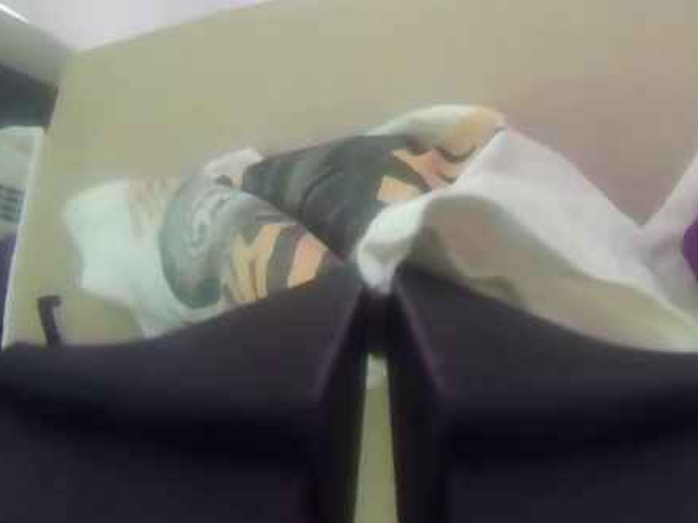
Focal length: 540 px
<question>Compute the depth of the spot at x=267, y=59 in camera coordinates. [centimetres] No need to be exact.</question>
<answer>Somewhere near 50 centimetres.</answer>
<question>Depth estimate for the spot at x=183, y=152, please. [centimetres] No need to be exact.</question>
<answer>The camera is 56 centimetres from the spot at x=183, y=152.</answer>
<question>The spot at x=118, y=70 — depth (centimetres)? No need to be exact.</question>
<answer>The spot at x=118, y=70 sits about 67 centimetres away.</answer>
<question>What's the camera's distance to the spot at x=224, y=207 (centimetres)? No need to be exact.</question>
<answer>The spot at x=224, y=207 sits about 37 centimetres away.</answer>
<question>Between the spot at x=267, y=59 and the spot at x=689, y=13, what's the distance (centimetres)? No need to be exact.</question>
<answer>Around 39 centimetres, point to point.</answer>
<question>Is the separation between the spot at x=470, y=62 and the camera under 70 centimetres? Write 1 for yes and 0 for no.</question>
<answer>1</answer>
